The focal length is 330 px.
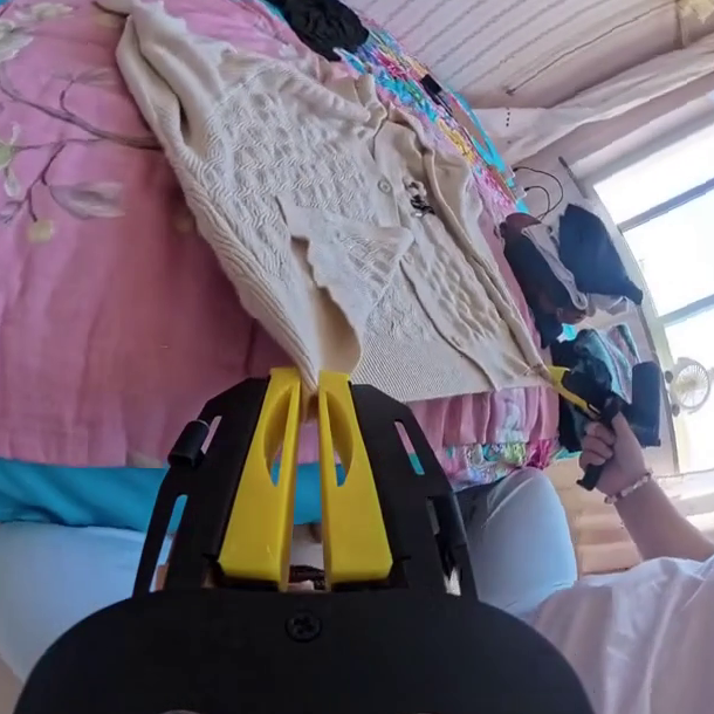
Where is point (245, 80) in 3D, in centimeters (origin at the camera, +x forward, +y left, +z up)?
(30.0, 12.3, 33.5)

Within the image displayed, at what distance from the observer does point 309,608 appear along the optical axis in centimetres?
4.7

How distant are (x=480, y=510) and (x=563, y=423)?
371mm

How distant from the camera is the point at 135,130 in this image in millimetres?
213

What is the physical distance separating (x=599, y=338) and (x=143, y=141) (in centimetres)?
108.5

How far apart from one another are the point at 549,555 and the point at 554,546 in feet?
0.09

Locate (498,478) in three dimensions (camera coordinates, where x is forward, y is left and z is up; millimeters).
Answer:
(628, -296, -246)

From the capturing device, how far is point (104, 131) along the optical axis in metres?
0.19

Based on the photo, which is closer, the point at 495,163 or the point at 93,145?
the point at 93,145

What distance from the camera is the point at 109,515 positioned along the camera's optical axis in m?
0.19

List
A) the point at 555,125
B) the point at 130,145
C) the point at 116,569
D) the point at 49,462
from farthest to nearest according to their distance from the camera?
the point at 555,125 → the point at 130,145 → the point at 116,569 → the point at 49,462

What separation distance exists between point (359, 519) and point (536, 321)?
90.8 cm

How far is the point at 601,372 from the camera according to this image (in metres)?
0.74

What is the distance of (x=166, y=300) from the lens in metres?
0.21

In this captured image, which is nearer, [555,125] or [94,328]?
[94,328]

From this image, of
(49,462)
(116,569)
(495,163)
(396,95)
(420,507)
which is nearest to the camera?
(420,507)

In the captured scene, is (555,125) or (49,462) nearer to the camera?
(49,462)

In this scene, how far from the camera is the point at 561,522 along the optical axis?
1.730 feet

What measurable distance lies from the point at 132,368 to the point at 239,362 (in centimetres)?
7.9

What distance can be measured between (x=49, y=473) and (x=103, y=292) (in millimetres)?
130

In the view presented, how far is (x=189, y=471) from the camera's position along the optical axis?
73 mm

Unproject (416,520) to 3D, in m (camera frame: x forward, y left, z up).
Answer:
(0.071, -0.014, -0.037)

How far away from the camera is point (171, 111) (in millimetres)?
214
